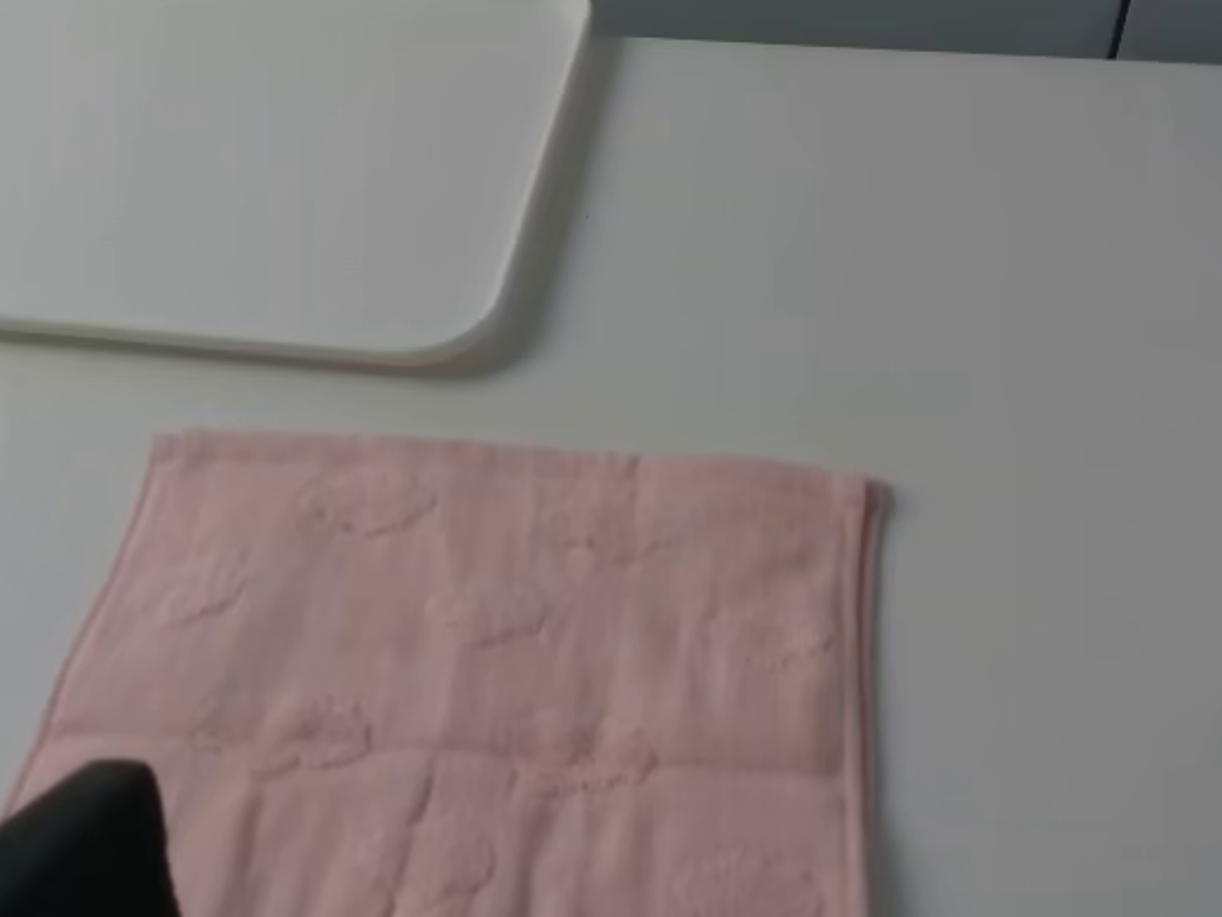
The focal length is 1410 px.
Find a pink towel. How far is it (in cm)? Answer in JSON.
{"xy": [484, 690], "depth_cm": 41.1}
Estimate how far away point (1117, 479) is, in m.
0.463
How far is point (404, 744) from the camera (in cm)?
40.0
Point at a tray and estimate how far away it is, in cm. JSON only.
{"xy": [200, 148], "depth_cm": 57.8}
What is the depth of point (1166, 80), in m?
0.600
